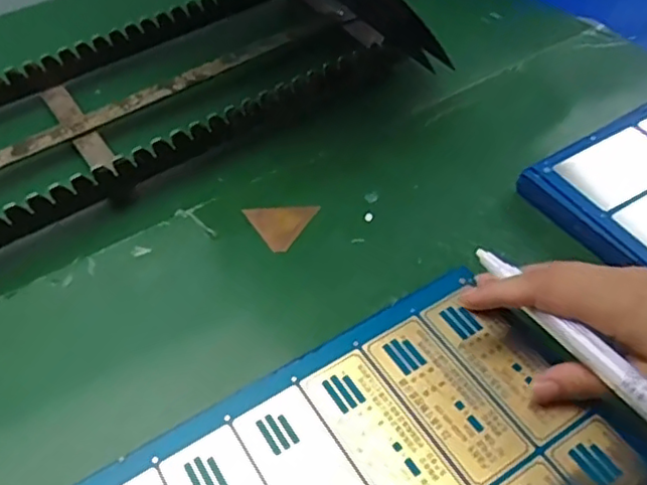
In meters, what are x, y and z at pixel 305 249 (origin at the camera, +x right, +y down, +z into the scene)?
(-0.013, 0.005, 0.446)

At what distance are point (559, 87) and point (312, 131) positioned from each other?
0.772 ft

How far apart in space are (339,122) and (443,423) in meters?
0.259

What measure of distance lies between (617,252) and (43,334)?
0.378 m

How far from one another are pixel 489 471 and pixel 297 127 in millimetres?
288

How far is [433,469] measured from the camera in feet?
1.045

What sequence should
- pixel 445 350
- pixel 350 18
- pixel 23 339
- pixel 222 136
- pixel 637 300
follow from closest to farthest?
pixel 637 300, pixel 445 350, pixel 23 339, pixel 222 136, pixel 350 18

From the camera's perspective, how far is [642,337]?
0.306 m

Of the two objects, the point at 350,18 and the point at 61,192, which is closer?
the point at 61,192

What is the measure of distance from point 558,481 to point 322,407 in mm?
123

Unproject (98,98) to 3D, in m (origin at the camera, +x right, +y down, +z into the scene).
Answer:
(-0.199, -0.128, 0.568)

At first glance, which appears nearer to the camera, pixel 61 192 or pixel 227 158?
pixel 61 192

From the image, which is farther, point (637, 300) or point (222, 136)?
point (222, 136)

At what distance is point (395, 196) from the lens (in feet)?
1.553

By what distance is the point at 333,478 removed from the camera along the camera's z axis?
1.039 feet

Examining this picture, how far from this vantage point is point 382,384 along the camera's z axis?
0.349m

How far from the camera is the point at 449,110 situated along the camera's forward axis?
0.532 metres

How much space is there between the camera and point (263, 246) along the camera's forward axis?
44.7 centimetres

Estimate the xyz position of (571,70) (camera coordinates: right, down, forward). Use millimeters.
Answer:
(223, -155, 576)

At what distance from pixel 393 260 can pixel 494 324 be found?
0.302 feet

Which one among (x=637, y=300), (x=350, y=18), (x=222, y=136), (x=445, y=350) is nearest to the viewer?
(x=637, y=300)

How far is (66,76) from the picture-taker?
549 mm

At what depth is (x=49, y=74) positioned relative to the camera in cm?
54.0
